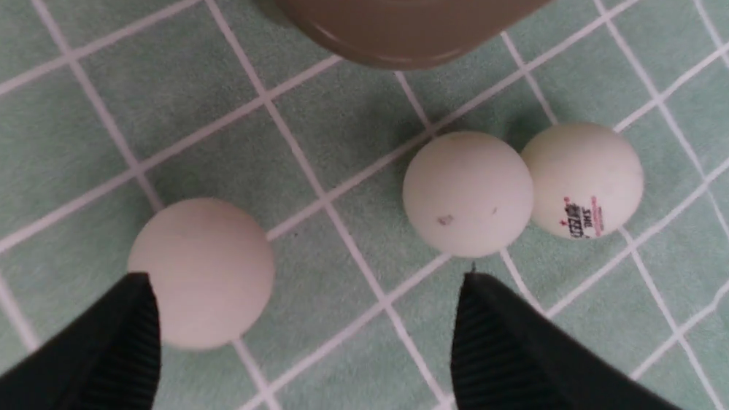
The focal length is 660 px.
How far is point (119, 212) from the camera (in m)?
0.201
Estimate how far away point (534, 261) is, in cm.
24.4
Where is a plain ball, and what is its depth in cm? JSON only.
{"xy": [202, 250], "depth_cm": 17.1}
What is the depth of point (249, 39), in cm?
22.3
